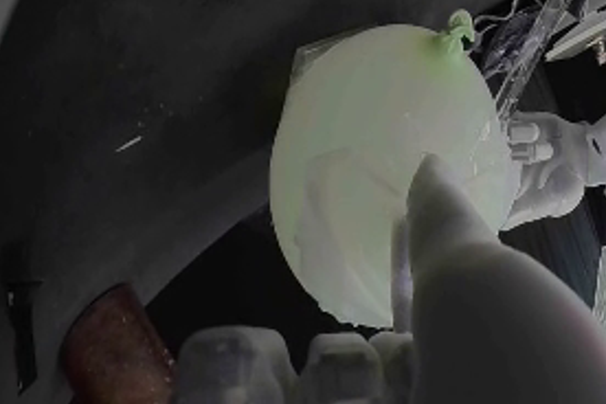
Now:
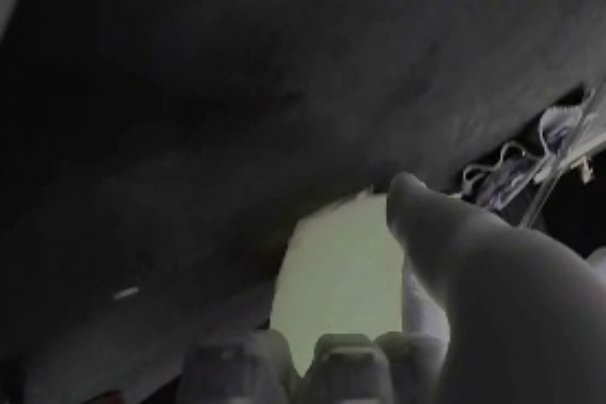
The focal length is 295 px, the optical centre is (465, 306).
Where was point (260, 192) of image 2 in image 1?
[262, 17]
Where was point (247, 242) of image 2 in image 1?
[248, 85]
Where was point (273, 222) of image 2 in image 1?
[275, 60]
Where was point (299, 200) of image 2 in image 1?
[303, 33]
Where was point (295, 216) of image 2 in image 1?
[298, 54]
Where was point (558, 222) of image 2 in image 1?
[569, 103]
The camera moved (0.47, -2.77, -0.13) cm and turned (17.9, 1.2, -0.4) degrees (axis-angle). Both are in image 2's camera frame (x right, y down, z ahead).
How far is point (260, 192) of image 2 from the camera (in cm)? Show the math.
Same point in image 1: (262, 17)
Lens distortion: too large to triangulate
Depth by eye ≈ 11.2 cm
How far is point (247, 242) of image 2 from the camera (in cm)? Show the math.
Same point in image 1: (248, 85)
Lens distortion: too large to triangulate
Depth by eye ≈ 14.1 cm
